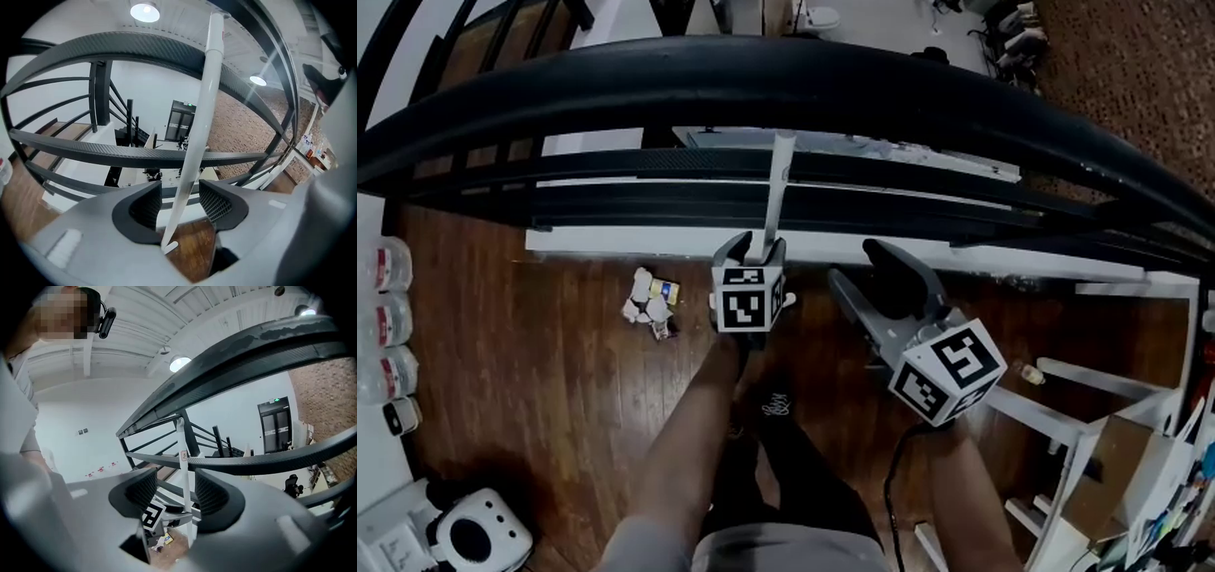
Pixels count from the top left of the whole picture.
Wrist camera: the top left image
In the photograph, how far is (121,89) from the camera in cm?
376.3

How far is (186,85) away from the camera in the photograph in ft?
15.611

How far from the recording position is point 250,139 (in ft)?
9.678

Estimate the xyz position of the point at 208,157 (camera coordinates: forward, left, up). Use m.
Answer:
(0.209, -0.077, -0.042)

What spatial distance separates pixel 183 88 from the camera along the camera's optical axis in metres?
4.821

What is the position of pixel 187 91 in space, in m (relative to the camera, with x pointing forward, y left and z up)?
(5.009, -0.593, 3.245)

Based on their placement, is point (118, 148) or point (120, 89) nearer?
point (118, 148)

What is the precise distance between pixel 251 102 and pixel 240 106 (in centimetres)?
461.1

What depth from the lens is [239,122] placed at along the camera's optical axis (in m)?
3.476

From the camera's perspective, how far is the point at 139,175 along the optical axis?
3.409 m

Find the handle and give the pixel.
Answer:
[200, 111]

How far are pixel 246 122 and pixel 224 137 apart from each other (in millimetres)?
1432

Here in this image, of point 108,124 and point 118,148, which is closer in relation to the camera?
point 118,148

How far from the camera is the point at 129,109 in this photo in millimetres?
2351

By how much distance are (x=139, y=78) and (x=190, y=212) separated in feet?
18.690

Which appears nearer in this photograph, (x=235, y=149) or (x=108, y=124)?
(x=108, y=124)

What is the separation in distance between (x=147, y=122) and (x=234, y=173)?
5.783m

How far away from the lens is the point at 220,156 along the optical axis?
23.0 cm
